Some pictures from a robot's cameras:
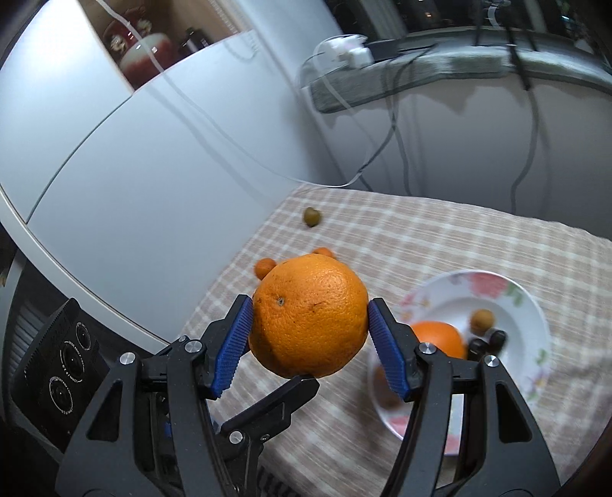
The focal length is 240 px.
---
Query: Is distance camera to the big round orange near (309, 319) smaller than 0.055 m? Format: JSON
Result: {"value": false}
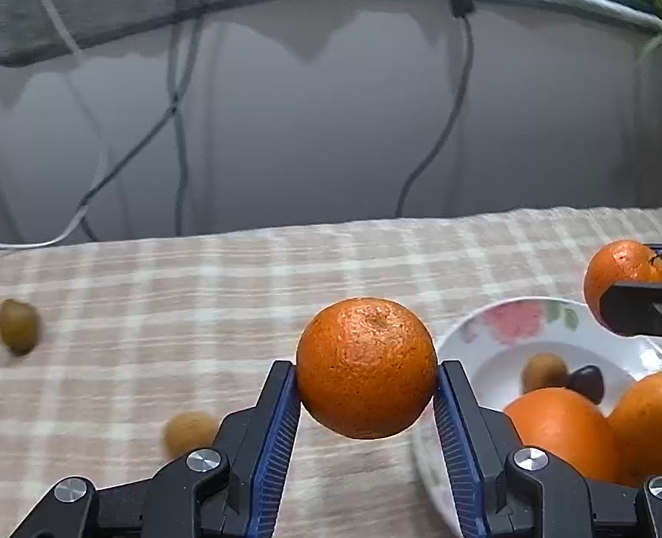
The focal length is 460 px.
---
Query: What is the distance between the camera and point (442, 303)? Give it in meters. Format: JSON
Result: {"value_m": 0.296}
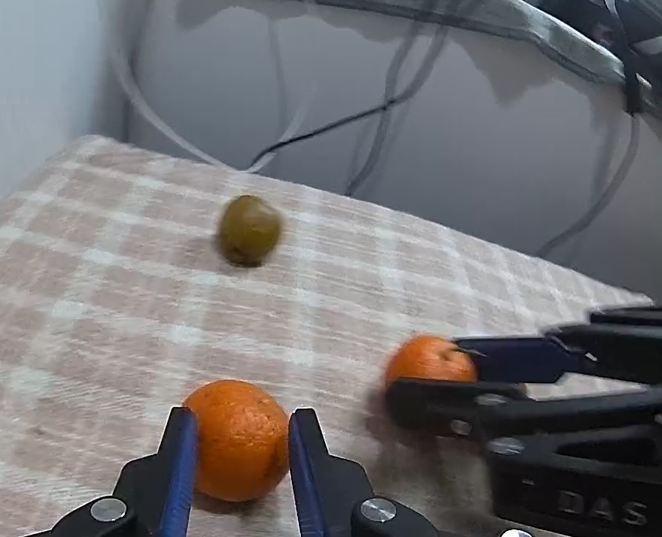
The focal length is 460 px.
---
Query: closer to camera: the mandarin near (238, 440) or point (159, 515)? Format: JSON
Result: {"value": "point (159, 515)"}
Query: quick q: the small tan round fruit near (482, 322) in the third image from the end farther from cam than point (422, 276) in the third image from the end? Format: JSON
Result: {"value": false}
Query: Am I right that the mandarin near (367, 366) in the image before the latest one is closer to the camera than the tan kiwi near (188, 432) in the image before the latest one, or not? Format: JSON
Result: {"value": true}
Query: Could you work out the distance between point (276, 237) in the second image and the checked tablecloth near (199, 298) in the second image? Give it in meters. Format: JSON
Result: {"value_m": 0.080}
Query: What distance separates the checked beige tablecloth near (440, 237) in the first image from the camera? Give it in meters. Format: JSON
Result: {"value_m": 0.278}
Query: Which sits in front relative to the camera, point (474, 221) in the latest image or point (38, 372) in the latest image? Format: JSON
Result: {"value": "point (38, 372) in the latest image"}
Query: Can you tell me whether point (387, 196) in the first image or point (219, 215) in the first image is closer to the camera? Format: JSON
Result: {"value": "point (387, 196) in the first image"}
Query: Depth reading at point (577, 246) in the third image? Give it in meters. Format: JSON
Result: {"value_m": 0.534}
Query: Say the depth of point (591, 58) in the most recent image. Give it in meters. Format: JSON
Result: {"value_m": 0.390}
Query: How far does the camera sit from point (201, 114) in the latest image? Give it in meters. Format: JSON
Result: {"value_m": 0.424}
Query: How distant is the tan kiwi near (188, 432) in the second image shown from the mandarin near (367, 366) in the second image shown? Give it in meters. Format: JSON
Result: {"value_m": 0.133}
